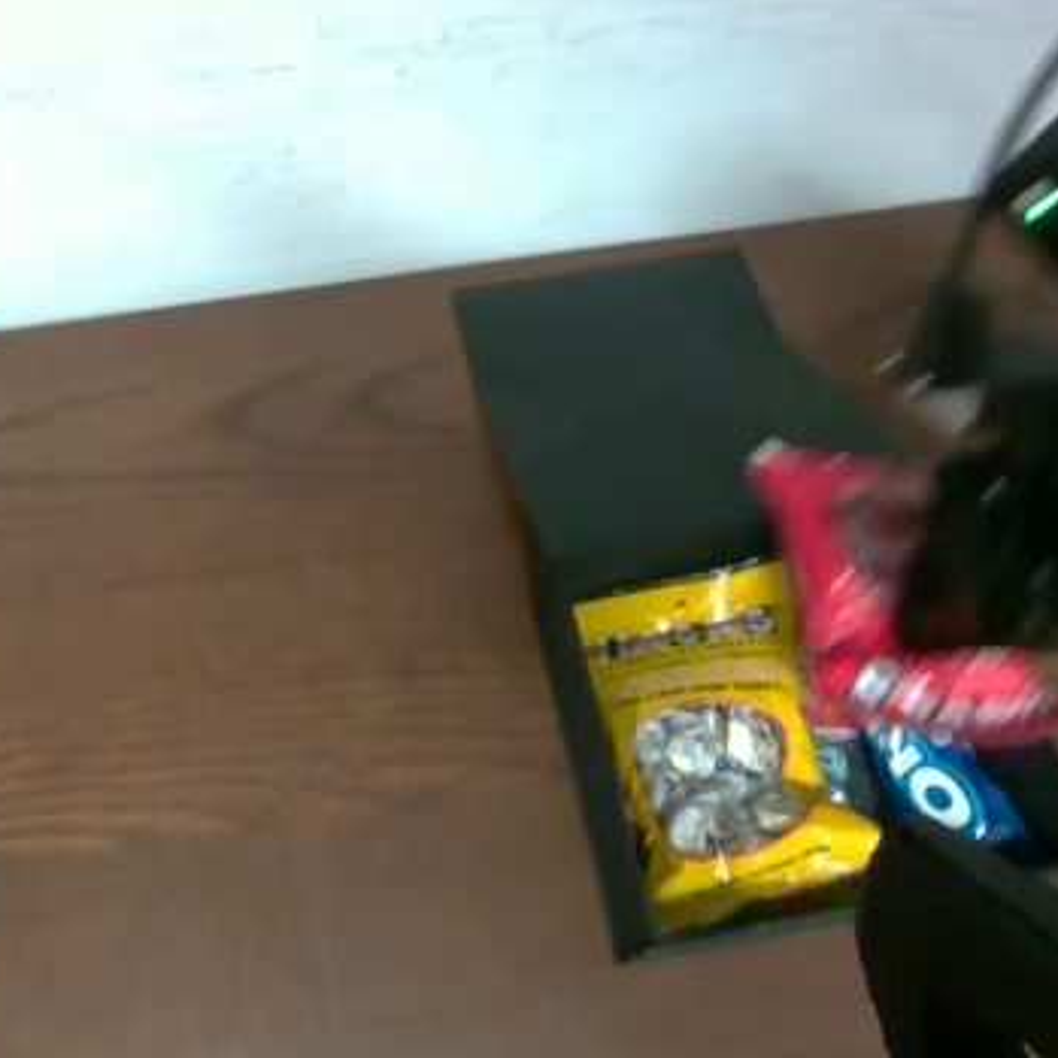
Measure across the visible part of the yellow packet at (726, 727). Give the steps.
True size ≈ 14.9 cm
Edge pixels: (685, 581), (773, 896)
Size in pixels = √((773 − 685)² + (896 − 581)²) = 327 px
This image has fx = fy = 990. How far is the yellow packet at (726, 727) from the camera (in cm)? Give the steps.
Distance from the camera = focal length × true size / size in pixels = 990 × 14.9 / 327 = 45.1 cm
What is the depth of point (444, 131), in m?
0.61
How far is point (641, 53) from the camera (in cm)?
58.7
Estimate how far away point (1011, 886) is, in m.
0.08
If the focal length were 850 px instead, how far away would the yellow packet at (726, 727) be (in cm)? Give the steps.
Distance from the camera = focal length × true size / size in pixels = 850 × 14.9 / 327 = 38.7 cm
